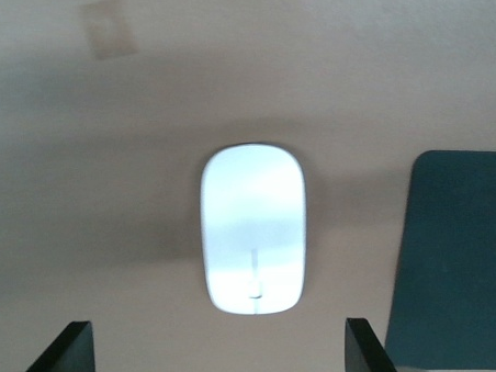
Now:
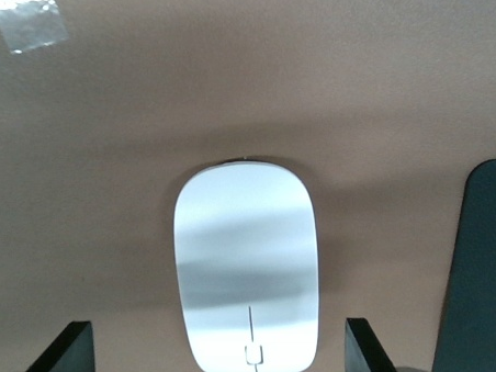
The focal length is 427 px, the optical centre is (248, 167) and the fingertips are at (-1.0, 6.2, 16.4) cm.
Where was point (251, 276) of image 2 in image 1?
[256, 232]
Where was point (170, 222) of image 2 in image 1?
[197, 188]
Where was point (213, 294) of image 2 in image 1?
[227, 244]
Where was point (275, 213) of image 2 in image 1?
[276, 183]
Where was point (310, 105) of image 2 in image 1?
[303, 106]
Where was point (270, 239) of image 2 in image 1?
[271, 203]
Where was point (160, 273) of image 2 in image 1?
[186, 229]
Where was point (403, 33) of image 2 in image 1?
[367, 59]
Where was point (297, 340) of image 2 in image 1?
[288, 281]
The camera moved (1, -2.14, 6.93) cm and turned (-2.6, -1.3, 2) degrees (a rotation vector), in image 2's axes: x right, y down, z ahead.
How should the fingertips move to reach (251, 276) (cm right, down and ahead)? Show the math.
Same point in image 1: (256, 232)
Lens distortion: small
Corrected for the turn = (256, 232) rotated by (2.6, 1.3, -2) degrees = (268, 212)
Shift in y = 212 - 276 = -64 px
Pixels from centre = 212 - 167 = 45 px
Depth = (focal length × move down - pixels from centre × move ahead) / shift = (427 × (-2.14) - 45 × 6.93) / (-64) = (-913.78 - 311.85) / (-64) = -1225.63 / (-64) = 19.2 cm
Right of the camera = (x - centre x) × depth / focal length = (251 - 248) × 19.2 / 427 = 0.1 cm
Down from the camera = (y - centre y) × depth / focal length = (276 - 167) × 19.2 / 427 = 4.9 cm
Offset = (right, down, depth) - fingertips = (0.1, 4.9, 19.2) - (-1.0, 6.2, 16.4) = (1.1, -1.3, 2.8) cm
Between the fingers? no
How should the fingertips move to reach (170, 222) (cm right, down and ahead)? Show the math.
Same point in image 1: (197, 188)
Lens distortion: small
Corrected for the turn = (197, 188) rotated by (2.6, 1.3, -2) degrees = (207, 170)
Shift in y = 170 - 222 = -52 px
Pixels from centre = 170 - 167 = 3 px
Depth = (focal length × move down - pixels from centre × move ahead) / shift = (427 × (-2.14) - 3 × 6.93) / (-52) = (-913.78 - 20.79) / (-52) = -934.57 / (-52) = 18.0 cm
Right of the camera = (x - centre x) × depth / focal length = (170 - 248) × 18.0 / 427 = -3.3 cm
Down from the camera = (y - centre y) × depth / focal length = (222 - 167) × 18.0 / 427 = 2.3 cm
Offset = (right, down, depth) - fingertips = (-3.3, 2.3, 18.0) - (-1.0, 6.2, 16.4) = (-2.3, -3.9, 1.6) cm
Between the fingers? no
